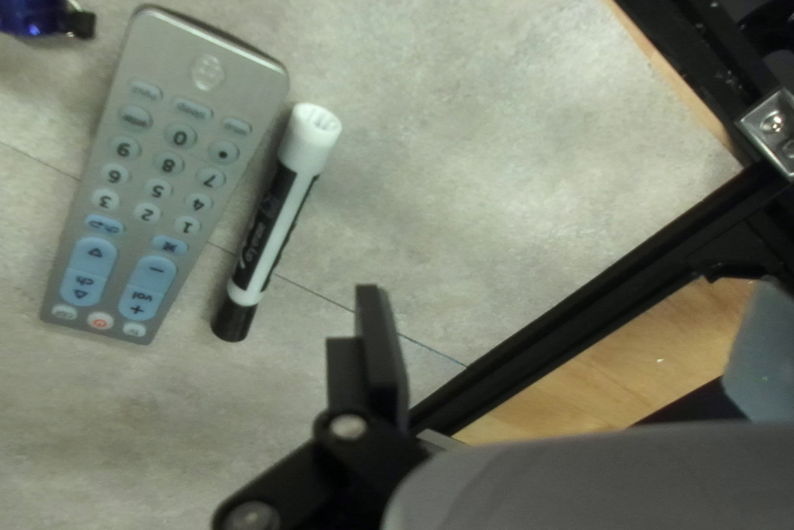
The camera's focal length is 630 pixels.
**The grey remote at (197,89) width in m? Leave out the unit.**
0.047

